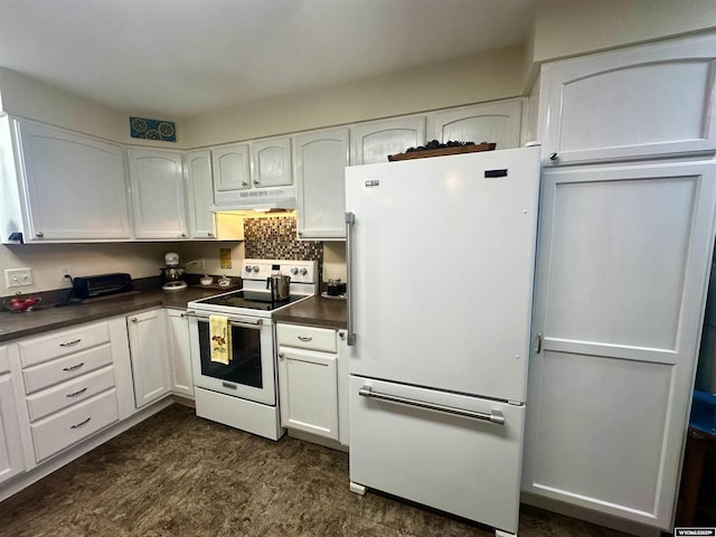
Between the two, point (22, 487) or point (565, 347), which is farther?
point (22, 487)

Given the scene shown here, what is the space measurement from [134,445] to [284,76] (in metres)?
2.62

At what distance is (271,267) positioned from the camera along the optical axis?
248 cm

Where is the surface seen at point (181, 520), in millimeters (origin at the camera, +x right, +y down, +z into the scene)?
(-870, 1246, 1467)

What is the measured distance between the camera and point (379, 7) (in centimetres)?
131

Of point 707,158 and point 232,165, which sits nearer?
point 707,158

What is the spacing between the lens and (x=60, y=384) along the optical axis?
1748 mm

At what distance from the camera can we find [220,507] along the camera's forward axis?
1.54 m

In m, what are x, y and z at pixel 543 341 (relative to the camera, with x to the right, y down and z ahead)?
(0.86, 0.34, 1.37)

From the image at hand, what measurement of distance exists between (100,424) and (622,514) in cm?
294

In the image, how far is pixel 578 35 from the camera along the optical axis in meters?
1.22

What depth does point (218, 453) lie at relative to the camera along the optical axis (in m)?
1.92

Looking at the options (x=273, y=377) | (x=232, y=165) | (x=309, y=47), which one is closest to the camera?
(x=309, y=47)

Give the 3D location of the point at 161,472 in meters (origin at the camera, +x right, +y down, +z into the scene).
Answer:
(-1.16, 1.21, 1.76)

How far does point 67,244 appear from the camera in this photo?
2.23m

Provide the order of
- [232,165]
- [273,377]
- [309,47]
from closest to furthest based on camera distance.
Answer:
[309,47], [273,377], [232,165]

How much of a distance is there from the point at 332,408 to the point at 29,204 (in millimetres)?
2259

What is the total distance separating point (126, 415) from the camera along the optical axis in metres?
2.10

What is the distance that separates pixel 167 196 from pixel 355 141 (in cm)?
168

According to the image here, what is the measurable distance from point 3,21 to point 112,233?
1.28m

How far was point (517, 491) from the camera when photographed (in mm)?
1305

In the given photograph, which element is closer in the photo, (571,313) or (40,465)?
(571,313)

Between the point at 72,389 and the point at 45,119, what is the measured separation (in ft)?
5.61
